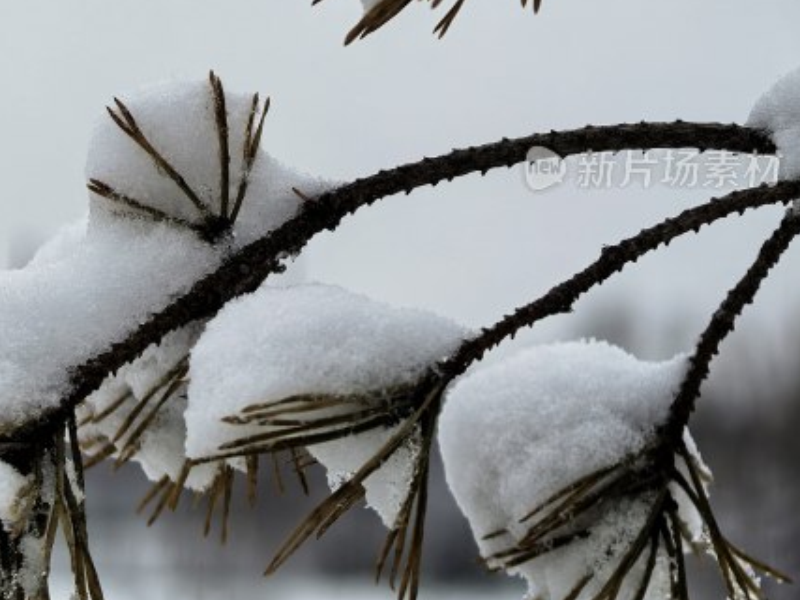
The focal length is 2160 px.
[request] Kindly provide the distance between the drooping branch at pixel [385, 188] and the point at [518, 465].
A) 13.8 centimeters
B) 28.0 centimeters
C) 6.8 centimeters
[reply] C
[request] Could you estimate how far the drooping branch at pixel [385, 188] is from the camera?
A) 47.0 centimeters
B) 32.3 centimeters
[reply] A
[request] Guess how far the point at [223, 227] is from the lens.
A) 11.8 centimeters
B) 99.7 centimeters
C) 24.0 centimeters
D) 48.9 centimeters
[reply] D
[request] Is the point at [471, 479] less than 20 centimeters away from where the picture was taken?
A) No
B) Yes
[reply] A
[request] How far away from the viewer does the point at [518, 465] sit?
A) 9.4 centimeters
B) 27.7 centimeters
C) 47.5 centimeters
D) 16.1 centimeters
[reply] C
